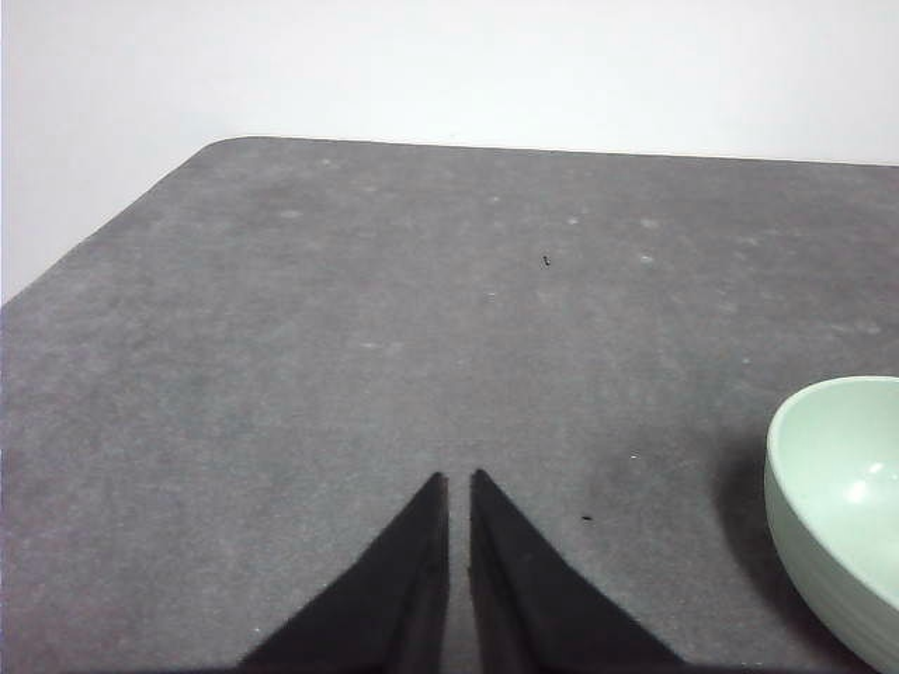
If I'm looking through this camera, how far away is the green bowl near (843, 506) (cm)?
27.4
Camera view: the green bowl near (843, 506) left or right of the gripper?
right
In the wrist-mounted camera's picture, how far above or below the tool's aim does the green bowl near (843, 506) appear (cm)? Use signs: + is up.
-9.2
